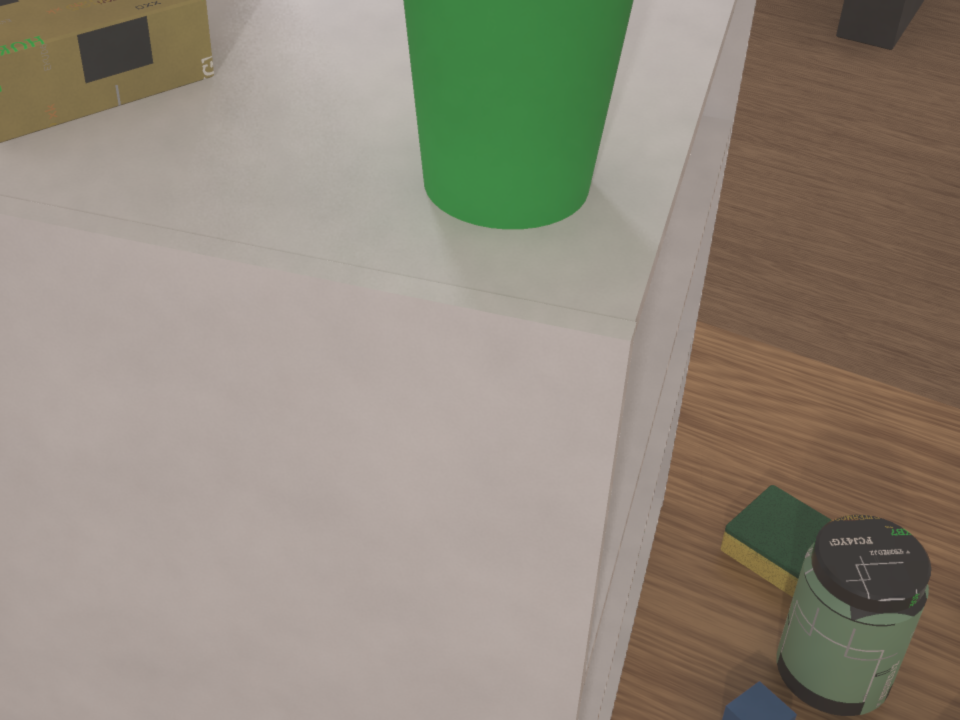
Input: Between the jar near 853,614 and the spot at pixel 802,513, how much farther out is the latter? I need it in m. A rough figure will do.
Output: 0.17 meters
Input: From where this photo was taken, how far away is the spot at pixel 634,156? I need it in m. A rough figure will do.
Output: 0.40 meters
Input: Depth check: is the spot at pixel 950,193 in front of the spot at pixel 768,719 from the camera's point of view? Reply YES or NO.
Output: NO
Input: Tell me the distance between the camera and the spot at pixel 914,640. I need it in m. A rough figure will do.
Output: 0.87 meters
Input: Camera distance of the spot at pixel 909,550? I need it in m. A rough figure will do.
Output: 0.78 meters
